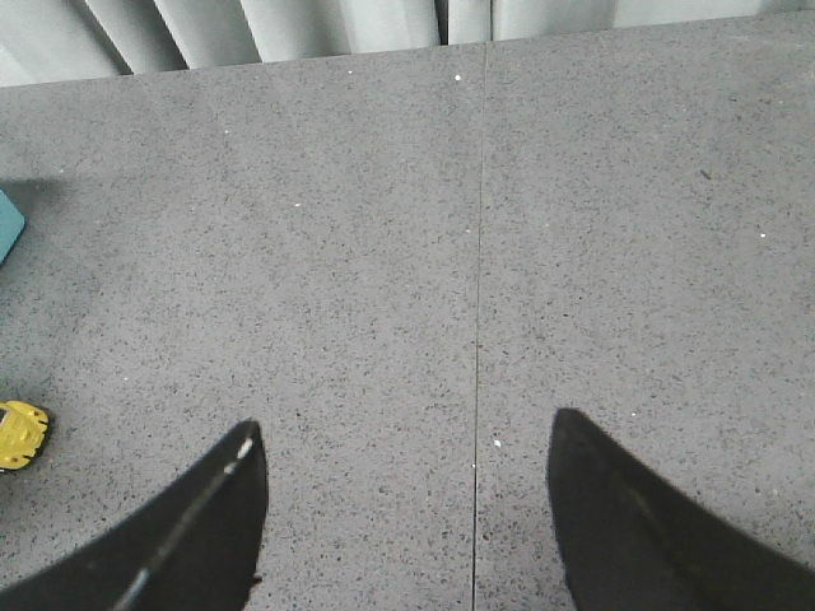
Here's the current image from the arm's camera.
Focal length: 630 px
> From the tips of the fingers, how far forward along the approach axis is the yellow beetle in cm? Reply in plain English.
26.7 cm in the pointing direction.
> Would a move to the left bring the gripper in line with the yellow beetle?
yes
